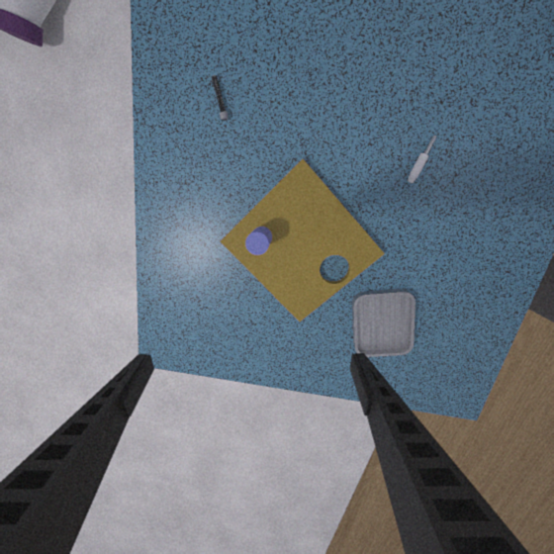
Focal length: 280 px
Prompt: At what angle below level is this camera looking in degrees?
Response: 72°

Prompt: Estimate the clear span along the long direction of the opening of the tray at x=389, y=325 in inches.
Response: 3 inches

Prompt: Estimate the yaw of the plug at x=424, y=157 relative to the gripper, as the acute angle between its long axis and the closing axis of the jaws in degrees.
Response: 67°

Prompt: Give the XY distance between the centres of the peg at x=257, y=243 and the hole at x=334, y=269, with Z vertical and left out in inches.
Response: 3 inches

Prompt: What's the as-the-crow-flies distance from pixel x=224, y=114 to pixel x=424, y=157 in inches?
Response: 8 inches

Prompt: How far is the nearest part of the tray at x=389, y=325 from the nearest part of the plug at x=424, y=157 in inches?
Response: 4 inches

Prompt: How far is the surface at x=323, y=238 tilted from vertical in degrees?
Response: 90°

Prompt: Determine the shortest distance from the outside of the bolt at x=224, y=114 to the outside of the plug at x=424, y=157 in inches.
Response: 7 inches

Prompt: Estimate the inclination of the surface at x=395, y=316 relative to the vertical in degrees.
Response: 90°

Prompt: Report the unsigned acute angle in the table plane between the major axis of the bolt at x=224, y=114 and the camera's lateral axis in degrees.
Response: 77°

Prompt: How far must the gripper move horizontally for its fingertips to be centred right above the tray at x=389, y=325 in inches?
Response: 6 inches

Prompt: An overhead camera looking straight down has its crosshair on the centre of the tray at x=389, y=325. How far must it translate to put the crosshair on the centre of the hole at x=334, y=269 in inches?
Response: 3 inches

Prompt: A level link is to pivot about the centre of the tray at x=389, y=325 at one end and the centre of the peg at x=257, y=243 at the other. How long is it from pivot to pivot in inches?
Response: 7 inches

